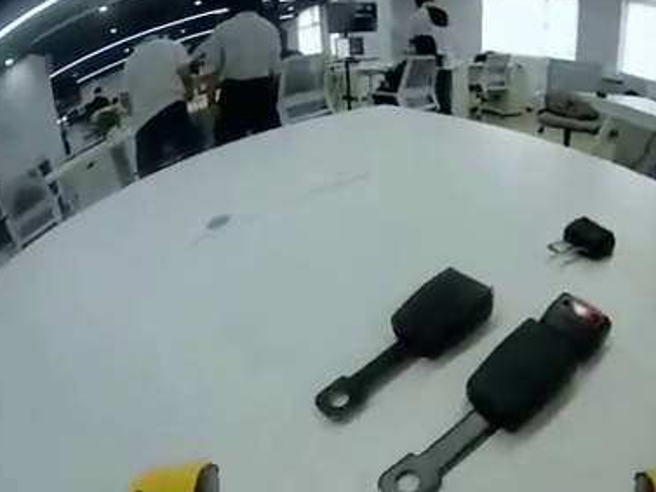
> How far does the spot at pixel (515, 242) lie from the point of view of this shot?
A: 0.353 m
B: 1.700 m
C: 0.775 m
A
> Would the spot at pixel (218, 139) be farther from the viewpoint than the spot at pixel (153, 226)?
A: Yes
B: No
A
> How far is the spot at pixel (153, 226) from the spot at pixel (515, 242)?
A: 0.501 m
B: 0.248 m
A
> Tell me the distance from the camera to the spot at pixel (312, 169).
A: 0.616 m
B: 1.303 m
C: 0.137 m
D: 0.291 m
A
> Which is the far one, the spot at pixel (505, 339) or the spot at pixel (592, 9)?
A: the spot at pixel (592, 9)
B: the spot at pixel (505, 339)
A
